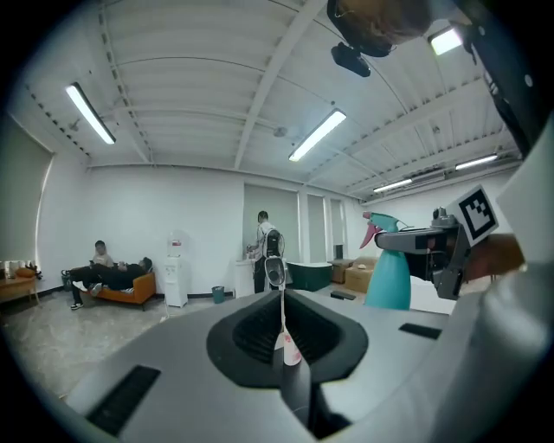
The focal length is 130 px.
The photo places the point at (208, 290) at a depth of 2.1 m.
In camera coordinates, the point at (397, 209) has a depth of 3.4 m.
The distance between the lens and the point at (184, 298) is 1.8 m.
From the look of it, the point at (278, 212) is 3.1 m from the camera.
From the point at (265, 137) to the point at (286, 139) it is 0.4 m.
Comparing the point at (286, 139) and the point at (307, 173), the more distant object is the point at (307, 173).
